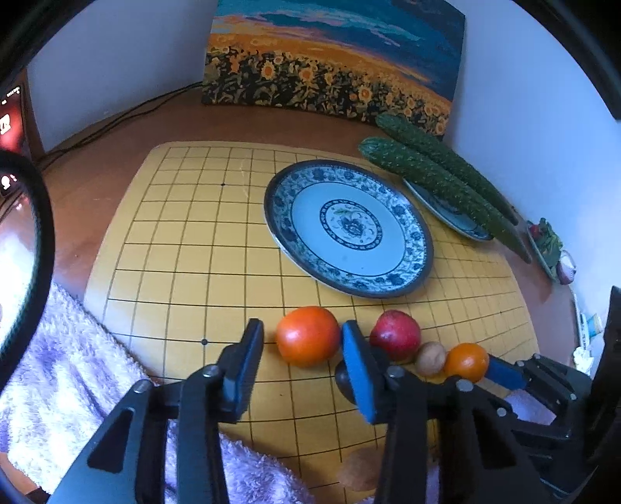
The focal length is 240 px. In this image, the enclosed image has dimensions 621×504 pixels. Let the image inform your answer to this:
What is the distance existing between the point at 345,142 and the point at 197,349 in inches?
11.95

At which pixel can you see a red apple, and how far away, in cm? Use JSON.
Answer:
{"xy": [396, 335], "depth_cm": 11.9}

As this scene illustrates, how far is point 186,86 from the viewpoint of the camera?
11.73 inches

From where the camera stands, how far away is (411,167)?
0.208 metres

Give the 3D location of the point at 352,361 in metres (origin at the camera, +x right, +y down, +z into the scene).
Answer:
(0.022, 0.041, 0.094)

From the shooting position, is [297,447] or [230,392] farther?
[297,447]

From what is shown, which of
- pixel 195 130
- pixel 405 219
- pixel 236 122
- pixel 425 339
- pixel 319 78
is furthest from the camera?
pixel 319 78

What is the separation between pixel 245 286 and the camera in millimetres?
145

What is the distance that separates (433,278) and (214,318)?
0.178 m

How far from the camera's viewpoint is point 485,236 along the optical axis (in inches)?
9.04

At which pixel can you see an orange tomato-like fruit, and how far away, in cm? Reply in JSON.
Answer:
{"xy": [309, 335], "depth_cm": 10.9}

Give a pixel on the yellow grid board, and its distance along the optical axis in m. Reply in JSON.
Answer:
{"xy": [186, 248], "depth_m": 0.150}

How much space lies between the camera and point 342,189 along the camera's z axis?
0.709 ft

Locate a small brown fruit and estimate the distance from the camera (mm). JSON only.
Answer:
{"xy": [430, 358], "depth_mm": 124}

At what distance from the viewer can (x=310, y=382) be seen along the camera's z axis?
0.122 m

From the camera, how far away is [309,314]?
0.377ft

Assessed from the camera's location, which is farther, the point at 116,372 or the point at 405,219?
the point at 405,219

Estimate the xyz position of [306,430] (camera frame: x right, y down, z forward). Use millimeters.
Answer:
(3, 89, 105)

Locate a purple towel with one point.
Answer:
[70, 372]

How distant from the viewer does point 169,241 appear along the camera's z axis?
0.149m

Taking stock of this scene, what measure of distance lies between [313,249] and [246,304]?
6.1 cm

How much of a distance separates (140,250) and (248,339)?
0.107 metres
